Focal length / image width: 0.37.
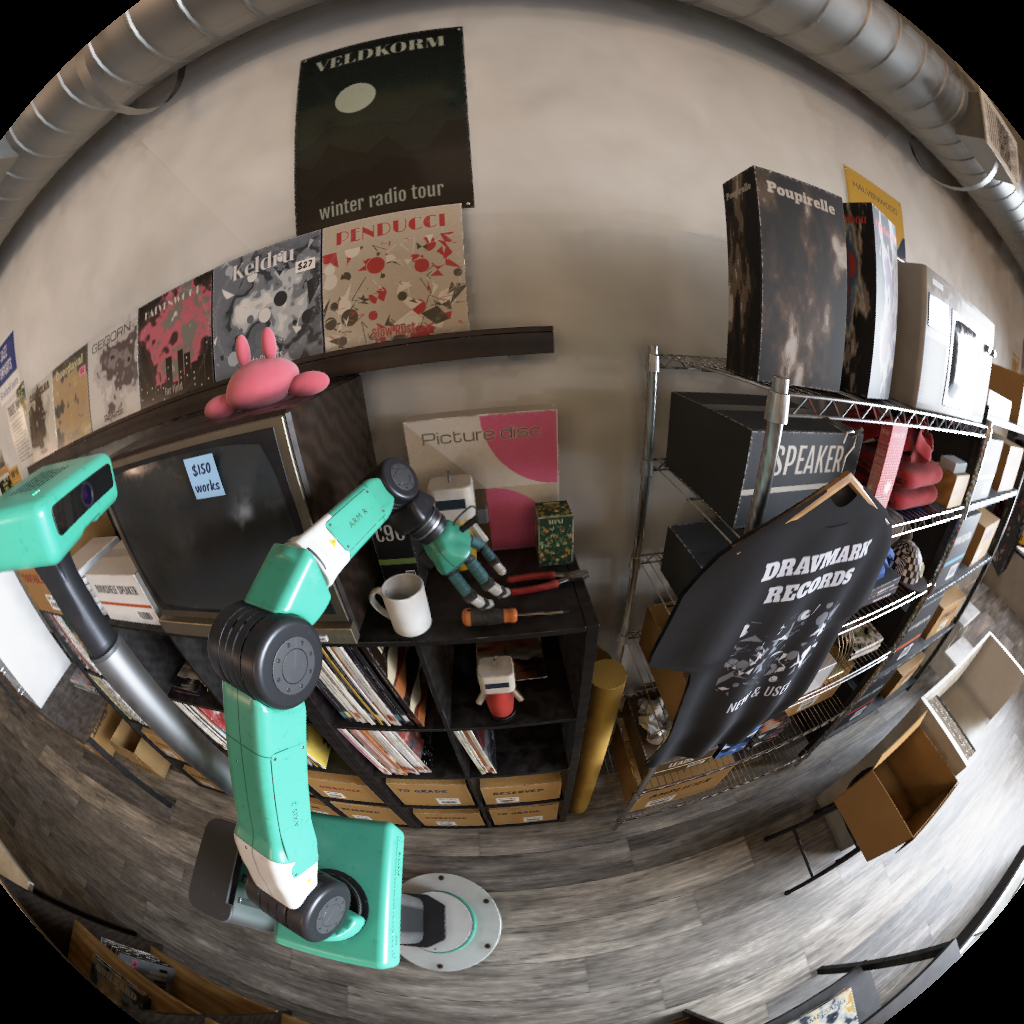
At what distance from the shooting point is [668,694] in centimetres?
89.6

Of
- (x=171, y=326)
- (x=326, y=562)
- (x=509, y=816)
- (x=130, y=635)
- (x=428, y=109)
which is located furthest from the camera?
(x=509, y=816)

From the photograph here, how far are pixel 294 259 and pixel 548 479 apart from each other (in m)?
0.78

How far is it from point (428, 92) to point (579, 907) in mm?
2628

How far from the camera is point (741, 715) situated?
641 millimetres

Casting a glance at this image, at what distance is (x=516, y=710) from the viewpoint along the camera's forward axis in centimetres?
86.4

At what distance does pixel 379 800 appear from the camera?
1117 millimetres

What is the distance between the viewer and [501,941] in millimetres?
803

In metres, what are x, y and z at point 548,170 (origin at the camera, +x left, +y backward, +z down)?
(-0.080, -0.595, -0.747)

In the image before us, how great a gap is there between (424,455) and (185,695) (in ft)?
3.71

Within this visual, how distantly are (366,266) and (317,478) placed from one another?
0.48 metres

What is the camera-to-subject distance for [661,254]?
0.70 m

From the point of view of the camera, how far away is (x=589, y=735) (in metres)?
0.96

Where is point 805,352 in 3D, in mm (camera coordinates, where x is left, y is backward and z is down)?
(-447, -424, -243)

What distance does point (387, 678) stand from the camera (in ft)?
2.37

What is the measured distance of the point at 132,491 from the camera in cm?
45.6

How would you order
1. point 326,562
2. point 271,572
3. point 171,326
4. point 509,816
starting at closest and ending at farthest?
point 271,572, point 326,562, point 171,326, point 509,816

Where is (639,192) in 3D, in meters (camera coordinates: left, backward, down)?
(-0.292, -0.621, -0.731)

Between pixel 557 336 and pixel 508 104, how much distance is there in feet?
1.98

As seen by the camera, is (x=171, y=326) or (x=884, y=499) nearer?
(x=884, y=499)

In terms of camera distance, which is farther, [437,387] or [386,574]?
[437,387]

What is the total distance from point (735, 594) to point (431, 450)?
0.63m
